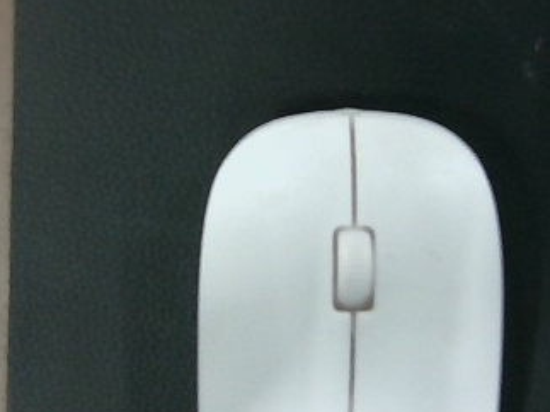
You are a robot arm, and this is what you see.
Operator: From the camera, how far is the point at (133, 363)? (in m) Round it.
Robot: Its depth is about 0.18 m.
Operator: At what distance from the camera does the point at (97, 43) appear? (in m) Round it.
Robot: That's 0.16 m.
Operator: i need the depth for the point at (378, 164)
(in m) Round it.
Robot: It's 0.15 m away.
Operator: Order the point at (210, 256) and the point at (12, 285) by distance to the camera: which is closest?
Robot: I'd say the point at (210, 256).
